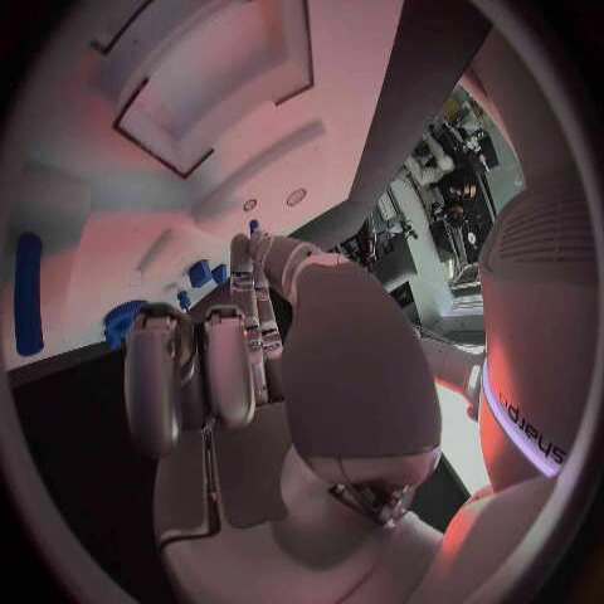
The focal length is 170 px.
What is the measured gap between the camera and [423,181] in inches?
66.50

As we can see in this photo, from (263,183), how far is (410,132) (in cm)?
18.2

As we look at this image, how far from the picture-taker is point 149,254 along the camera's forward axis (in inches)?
4.04

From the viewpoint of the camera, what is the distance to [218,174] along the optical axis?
0.086 m

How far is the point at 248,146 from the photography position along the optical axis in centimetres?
8.0

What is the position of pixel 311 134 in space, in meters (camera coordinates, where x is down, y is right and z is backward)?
(-0.092, 0.009, -0.094)

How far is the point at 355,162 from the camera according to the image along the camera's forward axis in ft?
0.509

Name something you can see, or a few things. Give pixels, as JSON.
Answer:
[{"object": "task board", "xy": [214, 152]}]

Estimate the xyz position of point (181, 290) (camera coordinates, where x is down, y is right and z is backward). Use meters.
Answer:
(-0.012, -0.146, -0.185)

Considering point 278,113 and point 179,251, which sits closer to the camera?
point 278,113

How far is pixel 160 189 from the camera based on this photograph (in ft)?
0.225

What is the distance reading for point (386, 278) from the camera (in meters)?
1.401

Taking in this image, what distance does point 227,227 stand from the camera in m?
0.136

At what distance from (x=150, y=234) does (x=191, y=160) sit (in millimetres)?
68

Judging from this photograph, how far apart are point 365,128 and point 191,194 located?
5.58 inches

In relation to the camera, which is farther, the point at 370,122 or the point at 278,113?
the point at 370,122

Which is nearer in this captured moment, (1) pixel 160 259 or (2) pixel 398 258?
(1) pixel 160 259

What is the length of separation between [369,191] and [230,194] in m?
0.254
